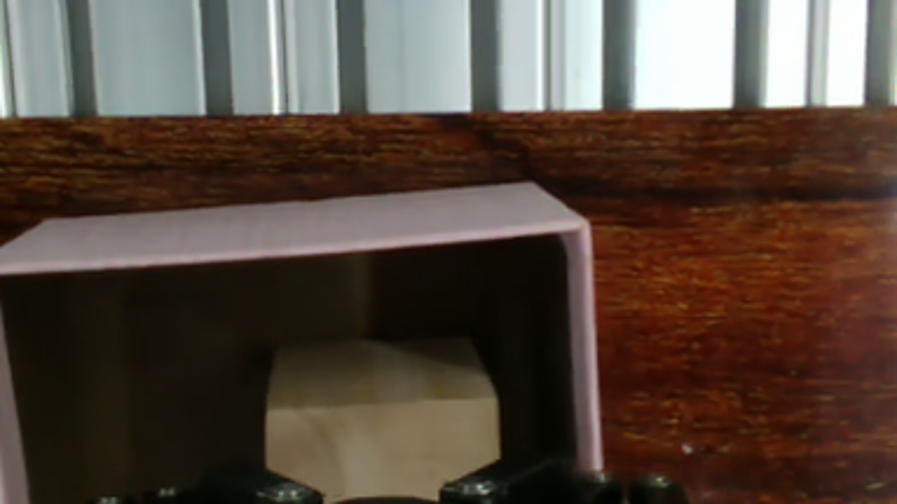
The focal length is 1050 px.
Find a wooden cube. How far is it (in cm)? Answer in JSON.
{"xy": [382, 409], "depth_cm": 26.5}
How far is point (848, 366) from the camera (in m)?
0.337
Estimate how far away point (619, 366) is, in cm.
33.3
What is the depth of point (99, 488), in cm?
32.7
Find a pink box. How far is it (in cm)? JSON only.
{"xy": [137, 308], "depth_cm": 32.0}
